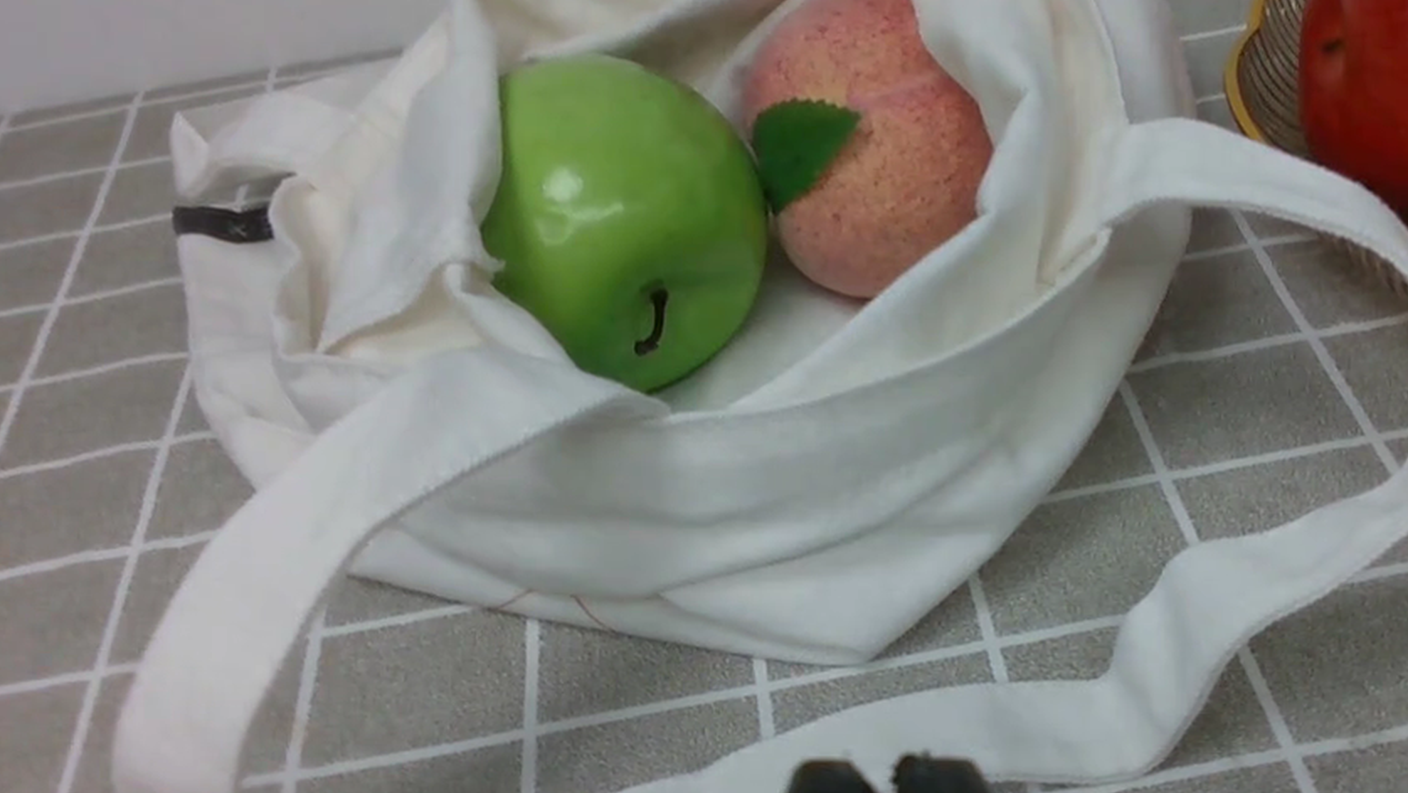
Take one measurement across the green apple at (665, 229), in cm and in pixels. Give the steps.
Physical span ≈ 6.6 cm
Edge pixels: (490, 207), (766, 242)
Span in pixels = √((766 − 490)² + (242 − 207)²) = 278 px
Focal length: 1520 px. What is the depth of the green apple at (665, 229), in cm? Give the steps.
Distance from the camera = focal length × physical span / span in pixels = 1520 × 6.6 / 278 = 36.1 cm
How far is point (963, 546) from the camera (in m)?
0.311
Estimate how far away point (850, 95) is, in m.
0.353
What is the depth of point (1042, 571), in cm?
32.5
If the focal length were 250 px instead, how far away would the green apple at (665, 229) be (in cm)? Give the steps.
Distance from the camera = focal length × physical span / span in pixels = 250 × 6.6 / 278 = 5.9 cm
